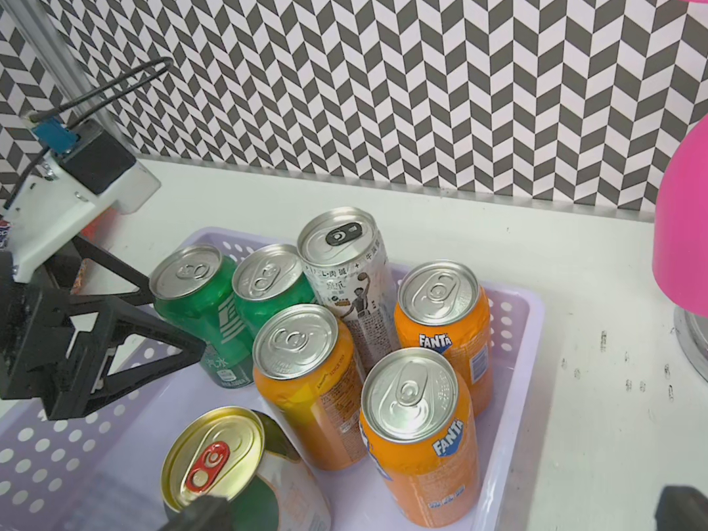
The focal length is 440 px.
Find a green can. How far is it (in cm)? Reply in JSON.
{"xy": [193, 275], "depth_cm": 32.9}
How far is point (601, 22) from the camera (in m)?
0.41
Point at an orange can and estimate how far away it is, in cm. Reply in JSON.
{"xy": [416, 398], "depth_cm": 23.7}
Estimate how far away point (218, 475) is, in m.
0.23
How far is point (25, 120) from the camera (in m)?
0.65
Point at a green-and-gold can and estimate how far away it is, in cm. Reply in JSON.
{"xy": [232, 456], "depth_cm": 23.2}
